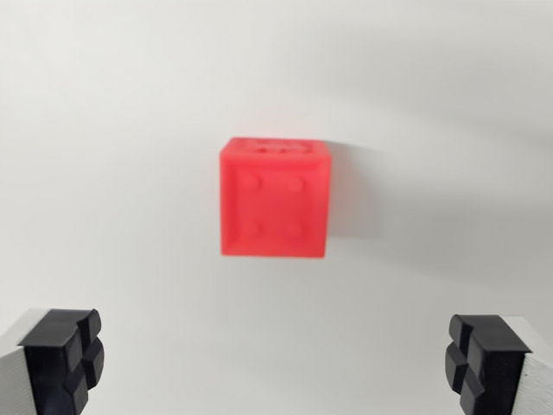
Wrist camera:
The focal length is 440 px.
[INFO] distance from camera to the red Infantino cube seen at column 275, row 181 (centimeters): 21.2
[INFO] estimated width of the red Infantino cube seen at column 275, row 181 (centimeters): 5.3
